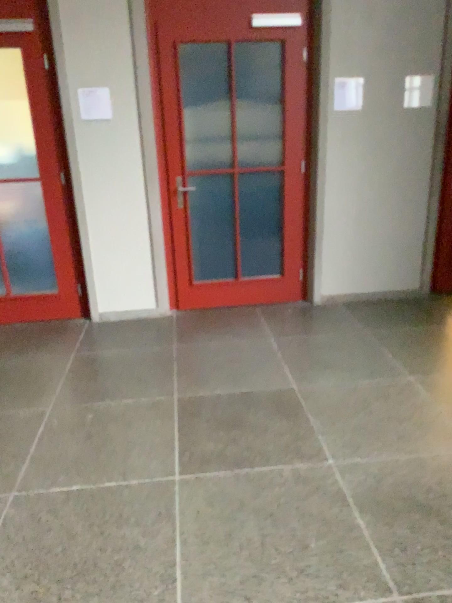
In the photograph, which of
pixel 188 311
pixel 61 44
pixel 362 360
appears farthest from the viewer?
pixel 188 311

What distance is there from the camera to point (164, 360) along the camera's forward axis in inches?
128

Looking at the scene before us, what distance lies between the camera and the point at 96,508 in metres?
1.97

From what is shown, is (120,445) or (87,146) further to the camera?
(87,146)

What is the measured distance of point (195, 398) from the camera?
9.12 ft

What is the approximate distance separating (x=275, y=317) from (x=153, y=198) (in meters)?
1.32

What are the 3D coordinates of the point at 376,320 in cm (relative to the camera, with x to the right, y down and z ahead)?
(116, 20, 377)

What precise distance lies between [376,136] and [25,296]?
3.01 m

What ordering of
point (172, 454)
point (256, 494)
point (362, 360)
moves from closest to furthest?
point (256, 494), point (172, 454), point (362, 360)

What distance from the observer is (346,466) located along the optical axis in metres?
2.16

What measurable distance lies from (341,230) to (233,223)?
88cm

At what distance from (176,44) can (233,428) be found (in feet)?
8.72

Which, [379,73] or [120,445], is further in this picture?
[379,73]

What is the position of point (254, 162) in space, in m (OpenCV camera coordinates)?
(0.23, -1.02, 3.79)

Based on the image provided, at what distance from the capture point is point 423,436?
2.35m

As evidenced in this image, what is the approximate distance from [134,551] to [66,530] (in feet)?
0.98

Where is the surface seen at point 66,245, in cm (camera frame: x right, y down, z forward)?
(-123, -39, 381)

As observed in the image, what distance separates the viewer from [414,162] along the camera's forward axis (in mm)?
3854

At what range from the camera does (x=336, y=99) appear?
3.64m

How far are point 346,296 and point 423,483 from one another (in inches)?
88.3

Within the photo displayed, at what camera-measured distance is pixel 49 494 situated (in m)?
2.05

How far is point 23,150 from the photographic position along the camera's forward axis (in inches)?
141
